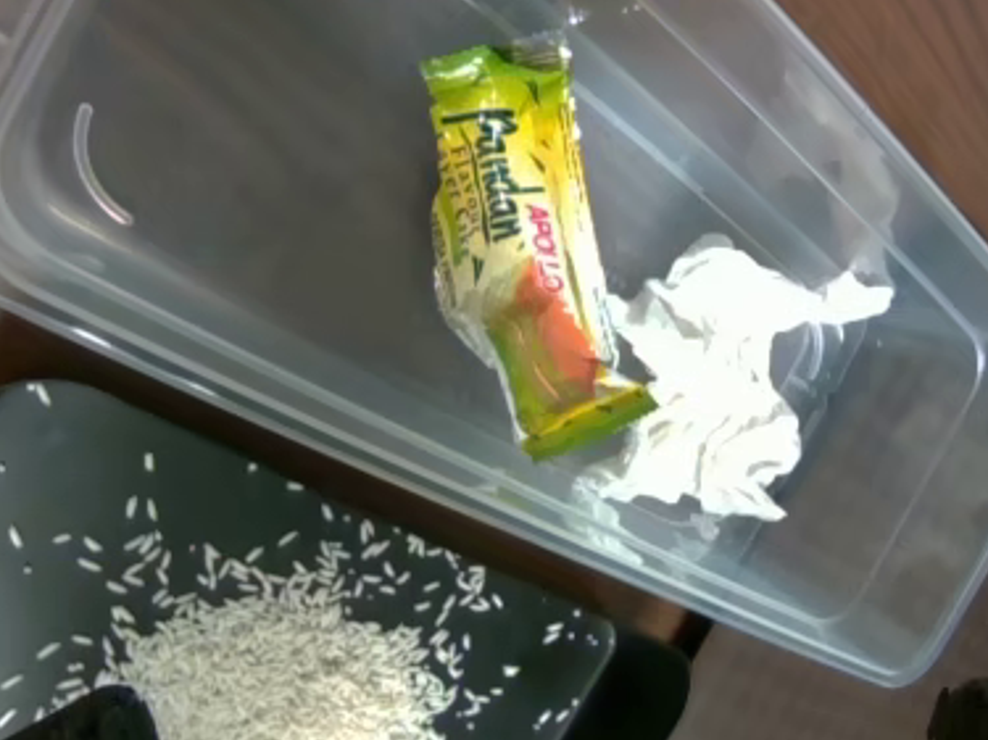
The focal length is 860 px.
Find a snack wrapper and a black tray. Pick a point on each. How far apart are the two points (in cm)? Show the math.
Snack wrapper: at (522, 290), depth ~ 27.1 cm
Black tray: at (32, 467), depth ~ 23.7 cm
Difference in the image plane ~ 14.6 cm
Depth difference = 27.1 - 23.7 = 3.4 cm
Total distance = sqrt(difference in the image plane**2 + depth difference**2) = sqrt(14.6**2 + 3.4**2) = 15.0 cm
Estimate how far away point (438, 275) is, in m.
0.28
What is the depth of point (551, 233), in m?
0.26
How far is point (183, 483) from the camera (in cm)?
25.9
